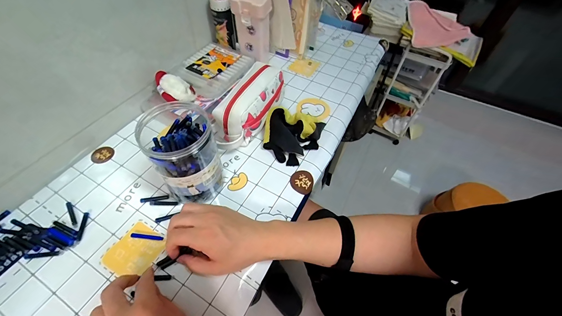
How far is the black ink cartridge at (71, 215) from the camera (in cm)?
40.4
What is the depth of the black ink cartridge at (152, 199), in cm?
42.5
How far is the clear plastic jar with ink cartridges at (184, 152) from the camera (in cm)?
39.6
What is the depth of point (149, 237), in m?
0.384
